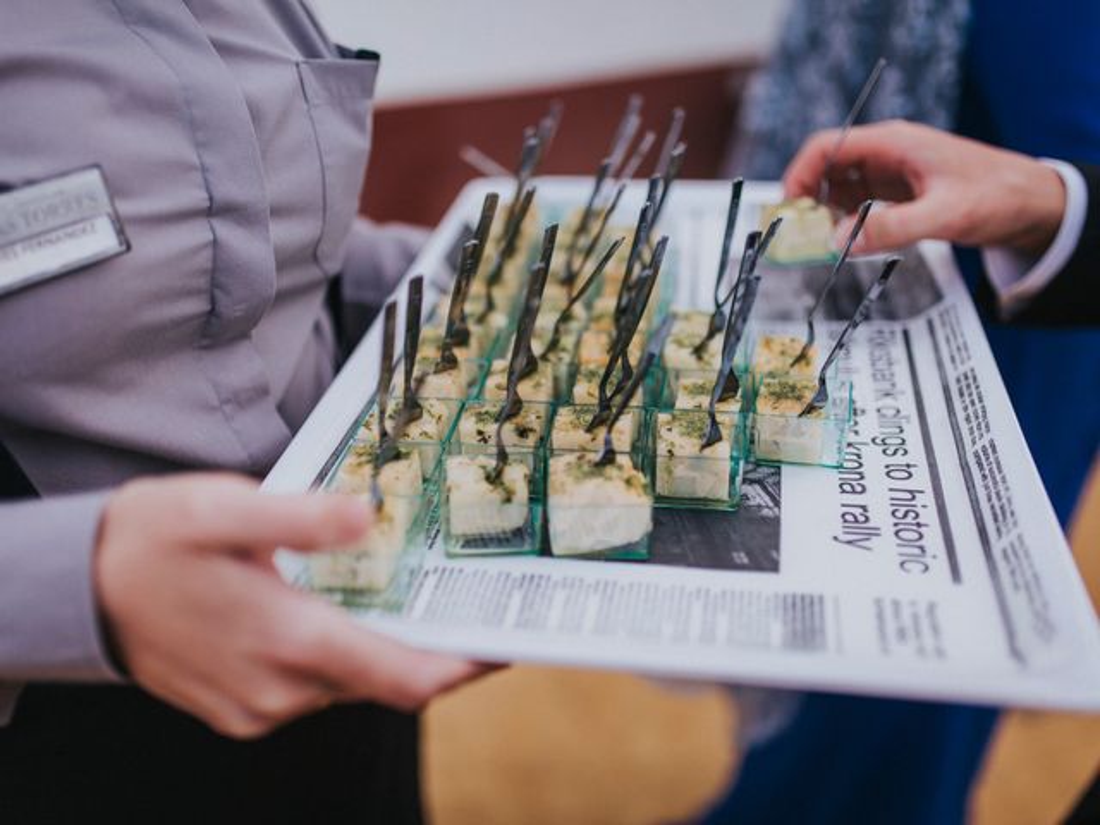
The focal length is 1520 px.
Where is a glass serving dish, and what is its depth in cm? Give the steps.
Position in the image: (597, 507)
Edge pixels: (550, 464), (648, 554)
Size in pixels = √((648 − 550)² + (554 − 464)²) = 133 px
Actual size ≈ 5.0 cm
Depth = focal length × actual size ÷ size in pixels = 1520 × 5.0 ÷ 133 = 57.1 cm
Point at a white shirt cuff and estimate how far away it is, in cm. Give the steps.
Position in the image: (1052, 262)
Edge pixels: (1001, 311), (1083, 176)
Size in pixels = √((1083 − 1001)² + (311 − 176)²) = 158 px
Actual size ≈ 7.5 cm
Depth = focal length × actual size ÷ size in pixels = 1520 × 7.5 ÷ 158 = 72.2 cm
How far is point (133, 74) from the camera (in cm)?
53.1
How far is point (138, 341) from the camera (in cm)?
53.9
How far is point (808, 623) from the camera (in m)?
0.536
